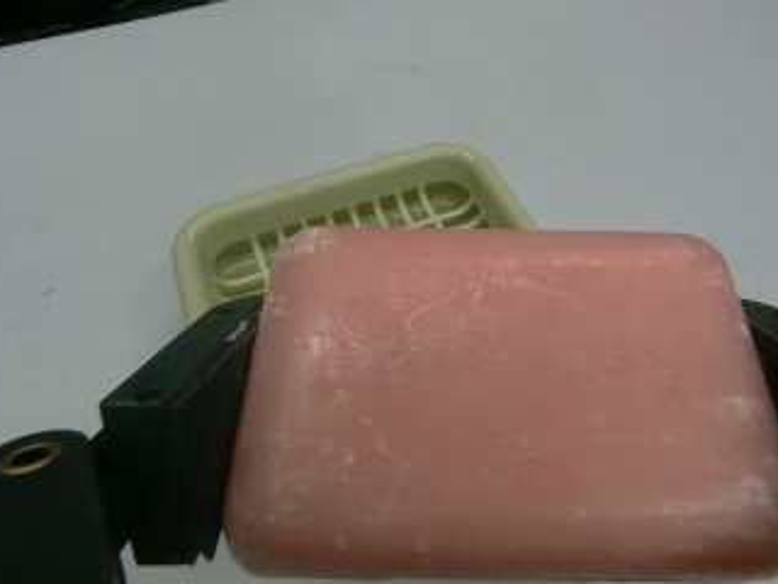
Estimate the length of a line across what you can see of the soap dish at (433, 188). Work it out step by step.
Actual size ~ 12.0 cm
Edges: (175, 269), (503, 180)
Size in the image = sqrt((503 - 175)**2 + (269 - 180)**2) = 340 px
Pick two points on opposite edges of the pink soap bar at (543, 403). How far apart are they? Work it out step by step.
Actual size ~ 7.0 cm
Edges: (247, 401), (772, 406)
Size in the image = sqrt((772 - 247)**2 + (406 - 401)**2) = 525 px
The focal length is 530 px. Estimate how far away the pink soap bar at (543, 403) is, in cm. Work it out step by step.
Distance = focal length * actual size / size in the image = 530 * 7.0 / 525 = 7.1 cm
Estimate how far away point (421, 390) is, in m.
0.07
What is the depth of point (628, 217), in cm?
23.6
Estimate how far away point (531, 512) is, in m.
0.06
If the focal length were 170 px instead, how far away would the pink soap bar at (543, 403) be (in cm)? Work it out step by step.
Distance = focal length * actual size / size in the image = 170 * 7.0 / 525 = 2.3 cm
